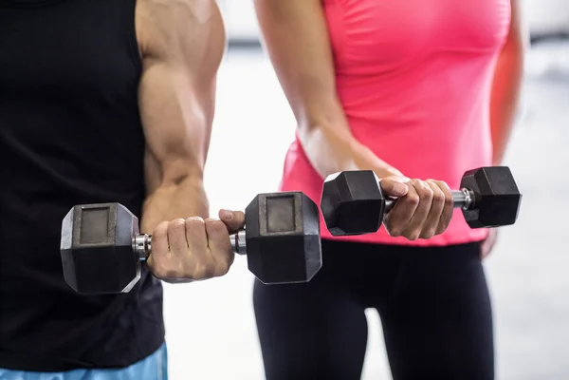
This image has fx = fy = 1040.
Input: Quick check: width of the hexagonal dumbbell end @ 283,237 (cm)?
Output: Best guess: 10 cm.
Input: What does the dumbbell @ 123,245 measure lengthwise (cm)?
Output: Probably 29 cm.
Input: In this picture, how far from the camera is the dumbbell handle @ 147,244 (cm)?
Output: Looks like 121 cm.
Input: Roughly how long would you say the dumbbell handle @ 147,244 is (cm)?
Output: It's 13 cm long.
